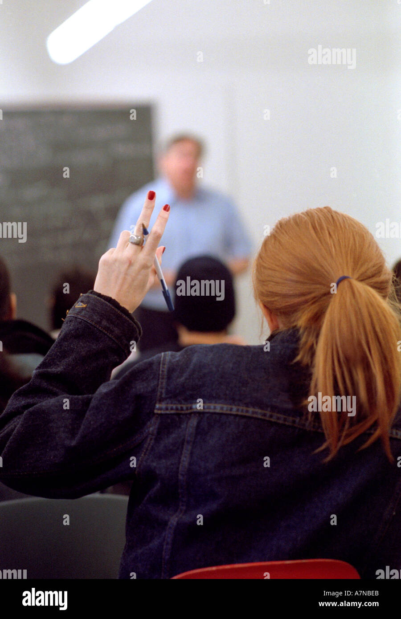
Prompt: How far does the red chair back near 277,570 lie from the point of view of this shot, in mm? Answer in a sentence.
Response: In camera coordinates, the red chair back near 277,570 has a depth of 1381 mm.

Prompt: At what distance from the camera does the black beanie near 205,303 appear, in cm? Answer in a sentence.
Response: From the viewpoint of this photo, the black beanie near 205,303 is 241.3 cm away.

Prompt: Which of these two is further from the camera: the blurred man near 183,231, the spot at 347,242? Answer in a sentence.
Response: Between the blurred man near 183,231 and the spot at 347,242, the more distant from the lens is the blurred man near 183,231.

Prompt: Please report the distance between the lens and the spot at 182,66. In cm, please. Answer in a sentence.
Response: Along the camera's viewing axis, the spot at 182,66 is 437.2 cm out.

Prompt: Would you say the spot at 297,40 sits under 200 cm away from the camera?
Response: no

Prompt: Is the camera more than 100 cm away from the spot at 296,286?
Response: yes

